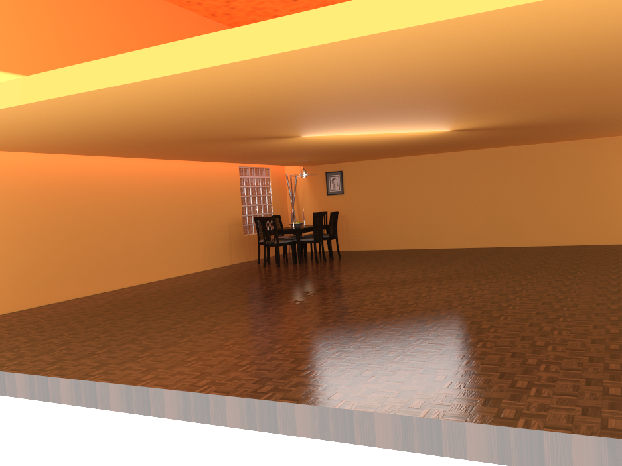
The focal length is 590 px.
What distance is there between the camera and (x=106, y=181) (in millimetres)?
7769

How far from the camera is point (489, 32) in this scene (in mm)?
2691

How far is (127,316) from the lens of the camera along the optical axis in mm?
5742

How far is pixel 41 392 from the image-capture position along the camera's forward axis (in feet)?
12.4

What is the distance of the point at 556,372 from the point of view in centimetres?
312

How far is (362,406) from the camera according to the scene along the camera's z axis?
2815 millimetres

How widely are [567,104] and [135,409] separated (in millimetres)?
4352

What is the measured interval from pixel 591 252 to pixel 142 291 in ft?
20.5

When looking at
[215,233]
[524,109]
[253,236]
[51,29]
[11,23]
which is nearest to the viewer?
[524,109]

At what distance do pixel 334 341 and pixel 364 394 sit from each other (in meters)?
1.18

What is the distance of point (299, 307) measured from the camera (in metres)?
5.61

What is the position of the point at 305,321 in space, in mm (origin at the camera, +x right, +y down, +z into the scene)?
(-44, 738, 4933)

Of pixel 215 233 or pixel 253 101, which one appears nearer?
pixel 253 101

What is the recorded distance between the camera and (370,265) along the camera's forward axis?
8.71 metres

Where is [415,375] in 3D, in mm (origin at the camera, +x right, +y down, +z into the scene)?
(573, 785, 3243)

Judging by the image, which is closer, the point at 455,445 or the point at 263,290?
the point at 455,445

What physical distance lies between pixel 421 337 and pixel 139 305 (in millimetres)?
3485

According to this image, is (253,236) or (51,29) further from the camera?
(253,236)

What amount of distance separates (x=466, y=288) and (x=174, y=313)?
2.93m

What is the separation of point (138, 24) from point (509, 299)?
6.36 metres

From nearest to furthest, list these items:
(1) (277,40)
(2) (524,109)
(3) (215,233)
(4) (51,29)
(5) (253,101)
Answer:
(1) (277,40)
(5) (253,101)
(2) (524,109)
(4) (51,29)
(3) (215,233)

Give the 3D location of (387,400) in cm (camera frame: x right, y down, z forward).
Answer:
(37, 82, 287)

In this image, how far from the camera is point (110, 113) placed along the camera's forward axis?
13.7 feet
